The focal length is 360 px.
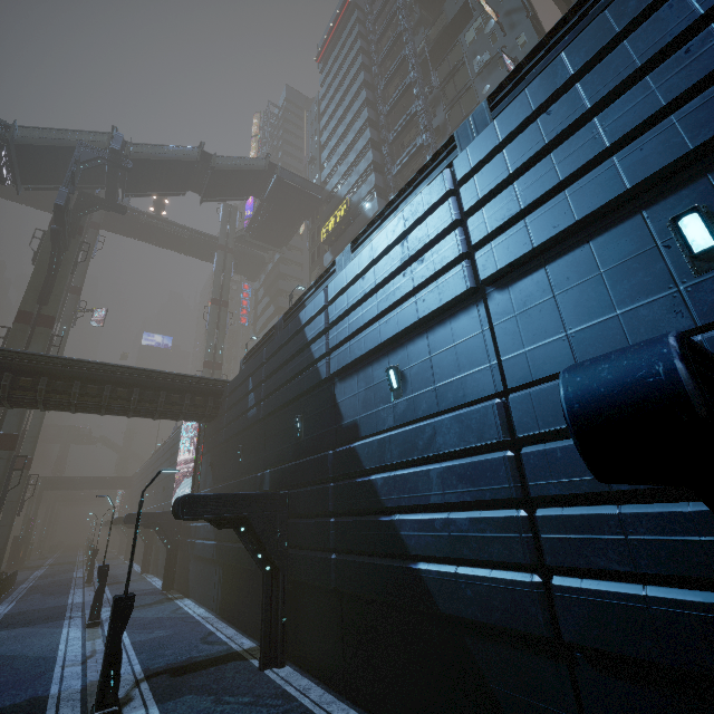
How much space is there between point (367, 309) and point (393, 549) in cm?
631

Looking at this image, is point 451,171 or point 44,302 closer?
point 451,171

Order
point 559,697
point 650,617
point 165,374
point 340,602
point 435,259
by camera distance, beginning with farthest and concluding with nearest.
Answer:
point 165,374 → point 340,602 → point 435,259 → point 559,697 → point 650,617

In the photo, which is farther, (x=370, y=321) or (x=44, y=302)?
(x=44, y=302)

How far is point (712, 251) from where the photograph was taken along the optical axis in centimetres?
458

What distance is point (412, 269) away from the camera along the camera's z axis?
923cm

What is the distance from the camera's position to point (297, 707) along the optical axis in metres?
8.41

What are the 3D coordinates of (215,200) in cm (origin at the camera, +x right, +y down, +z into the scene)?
(-1536, -1705, 3884)

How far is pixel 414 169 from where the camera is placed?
3344 centimetres

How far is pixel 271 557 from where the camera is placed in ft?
38.0

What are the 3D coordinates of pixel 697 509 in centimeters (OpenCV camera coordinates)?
(393, 176, 412)

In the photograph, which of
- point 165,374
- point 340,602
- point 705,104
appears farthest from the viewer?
point 165,374

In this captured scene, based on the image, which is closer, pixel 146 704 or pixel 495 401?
pixel 495 401

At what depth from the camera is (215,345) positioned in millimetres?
45062

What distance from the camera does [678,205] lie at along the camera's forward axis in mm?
4965

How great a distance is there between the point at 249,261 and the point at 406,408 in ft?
175

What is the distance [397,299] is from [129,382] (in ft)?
57.1

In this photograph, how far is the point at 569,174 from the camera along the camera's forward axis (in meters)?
6.15

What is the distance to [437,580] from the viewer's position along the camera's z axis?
22.5ft

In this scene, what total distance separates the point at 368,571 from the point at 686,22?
11.4 m

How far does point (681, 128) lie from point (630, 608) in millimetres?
6386

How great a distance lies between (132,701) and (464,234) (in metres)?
14.3

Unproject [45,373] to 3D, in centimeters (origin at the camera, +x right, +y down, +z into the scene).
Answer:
(-1563, 81, 1789)
